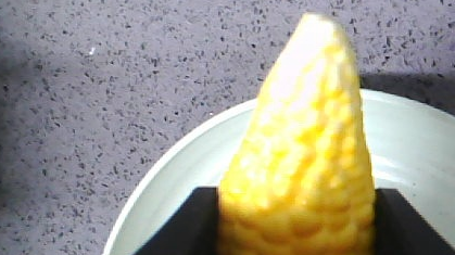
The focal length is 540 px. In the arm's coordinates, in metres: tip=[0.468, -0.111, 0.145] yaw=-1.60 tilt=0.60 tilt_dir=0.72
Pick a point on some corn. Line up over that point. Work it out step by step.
Corn: pixel (294, 246)
Spot straight below the gripper: (299, 229)
Gap right in the image: about 0.007 m
Gap up in the image: about 0.000 m
Image right, in the arm's axes = (cos(yaw), sin(yaw)) = (cos(-1.60), sin(-1.60)) = (-0.029, -1.000)
Image up, in the arm's axes = (-sin(yaw), cos(yaw)) = (1.000, -0.029)
Move = gap right * image right + gap up * image up = 0.007 * (-0.029, -1.000) + 0.000 * (1.000, -0.029) = (0.000, -0.007) m
New position = tip + move = (0.468, -0.111) + (0.000, -0.007) = (0.468, -0.118) m
Length of the move = sqrt(0.000^2 + (-0.007)^2) = 0.007 m
Lined up already (within 0.02 m)? 0.007 < 0.02, so yes
